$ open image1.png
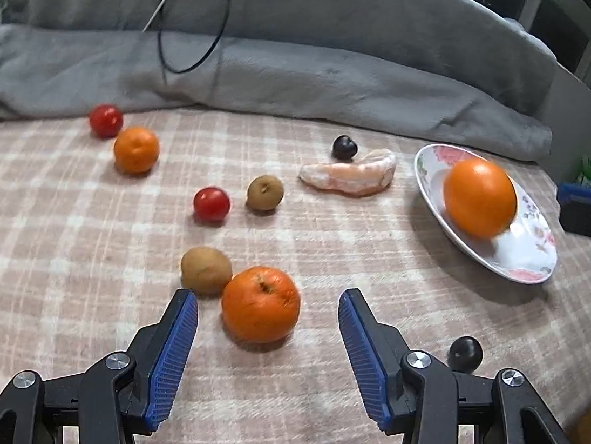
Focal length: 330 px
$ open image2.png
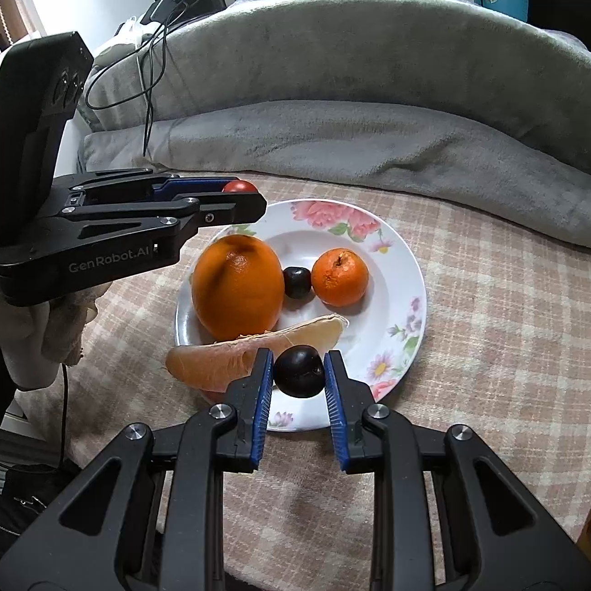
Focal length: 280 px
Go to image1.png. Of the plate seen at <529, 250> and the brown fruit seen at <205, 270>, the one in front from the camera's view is the brown fruit.
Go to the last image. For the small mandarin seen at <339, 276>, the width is 4.0 cm.
